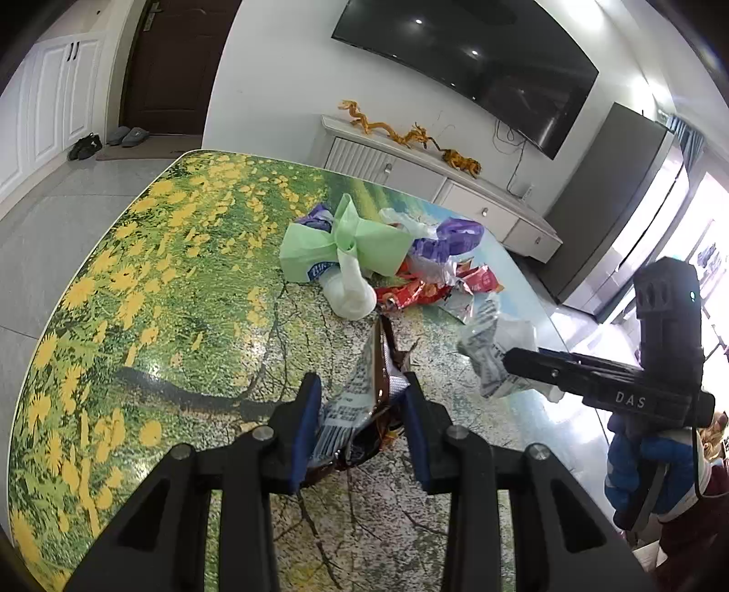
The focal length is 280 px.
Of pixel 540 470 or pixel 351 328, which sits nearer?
pixel 540 470

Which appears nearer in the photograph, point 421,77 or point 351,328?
point 351,328

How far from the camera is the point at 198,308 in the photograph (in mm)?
173

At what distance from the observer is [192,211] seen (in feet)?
0.787

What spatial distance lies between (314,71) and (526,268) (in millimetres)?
1960

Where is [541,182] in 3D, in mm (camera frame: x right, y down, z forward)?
(1346, -927, 1616)

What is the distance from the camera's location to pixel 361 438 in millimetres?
102

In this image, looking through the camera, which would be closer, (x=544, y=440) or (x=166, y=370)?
(x=166, y=370)

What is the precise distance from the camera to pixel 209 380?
0.474 ft

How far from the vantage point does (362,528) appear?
11.6 centimetres

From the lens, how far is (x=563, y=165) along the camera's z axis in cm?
150.0

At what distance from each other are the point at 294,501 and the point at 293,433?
0.072m

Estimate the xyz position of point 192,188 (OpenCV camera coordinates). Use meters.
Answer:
(-0.200, -0.141, 0.267)

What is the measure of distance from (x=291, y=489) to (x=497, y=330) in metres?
0.166

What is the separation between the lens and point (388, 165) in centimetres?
114.1

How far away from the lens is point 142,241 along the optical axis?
0.190m

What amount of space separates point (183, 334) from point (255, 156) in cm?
34.4

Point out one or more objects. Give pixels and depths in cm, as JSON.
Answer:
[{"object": "table", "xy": [160, 273], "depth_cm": 17.7}, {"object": "white TV cabinet", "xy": [456, 182], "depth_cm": 125.9}, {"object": "green bag", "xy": [360, 237], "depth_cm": 21.3}, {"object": "dark brown snack wrapper", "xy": [381, 364], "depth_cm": 11.1}]
